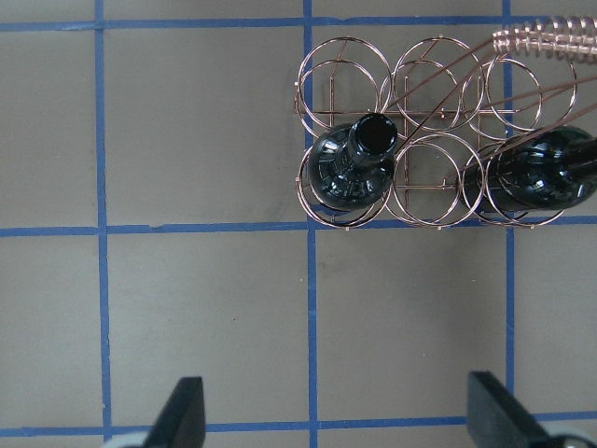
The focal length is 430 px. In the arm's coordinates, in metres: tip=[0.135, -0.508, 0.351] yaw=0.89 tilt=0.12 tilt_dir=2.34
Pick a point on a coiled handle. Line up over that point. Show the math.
Coiled handle: at (564, 37)
Where the gripper would land: (308, 281)
Error right in the picture: about 0.106 m
Error up in the picture: about 0.139 m
Picture right, in the arm's axes = (cos(yaw), sin(yaw)) = (cos(0.89), sin(0.89)) = (0.629, 0.777)
Picture up, in the arm's axes = (-sin(yaw), cos(yaw)) = (-0.777, 0.629)
Move = error right * picture right + error up * picture up = 0.106 * (0.629, 0.777) + 0.139 * (-0.777, 0.629) = (-0.041, 0.170) m
Target = tip + move = (0.135, -0.508) + (-0.041, 0.170) = (0.094, -0.338) m
Length of the move = sqrt((-0.041)^2 + 0.170^2) = 0.175 m
Lined up before the move (within 0.02 m)? 0.175 >= 0.02, so no
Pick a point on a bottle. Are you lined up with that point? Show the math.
Bottle: at (361, 186)
Where the gripper would land: (308, 281)
Error right in the picture: about 0.039 m
Error up in the picture: about 0.092 m
Picture right, in the arm's axes = (cos(yaw), sin(yaw)) = (cos(0.89), sin(0.89)) = (0.629, 0.777)
Picture up, in the arm's axes = (-sin(yaw), cos(yaw)) = (-0.777, 0.629)
Move = error right * picture right + error up * picture up = 0.039 * (0.629, 0.777) + 0.092 * (-0.777, 0.629) = (-0.047, 0.088) m
Target = tip + move = (0.135, -0.508) + (-0.047, 0.088) = (0.088, -0.420) m
Length of the move = sqrt((-0.047)^2 + 0.088^2) = 0.100 m
Lined up (within 0.02 m)? 0.100 >= 0.02, so no
